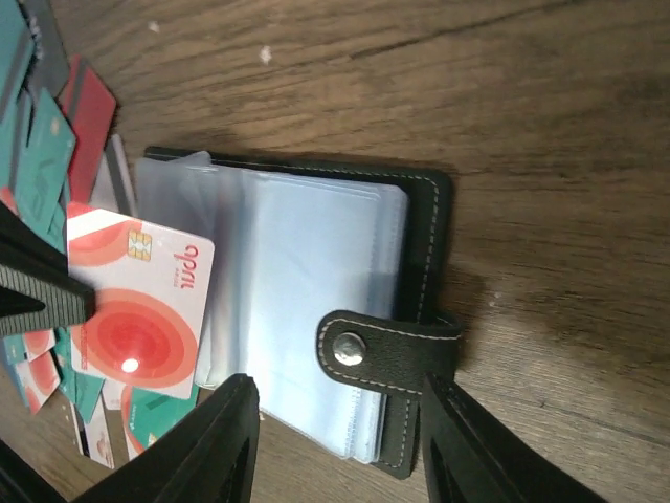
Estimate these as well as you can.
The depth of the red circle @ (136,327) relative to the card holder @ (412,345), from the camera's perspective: farther.
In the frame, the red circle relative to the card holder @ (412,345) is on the left.
